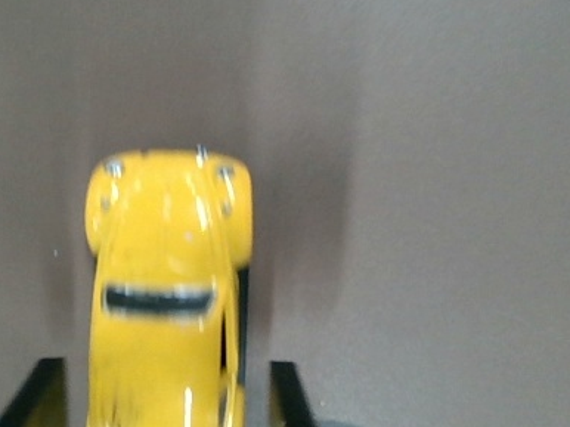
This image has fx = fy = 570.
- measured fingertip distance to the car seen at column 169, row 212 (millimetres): 59
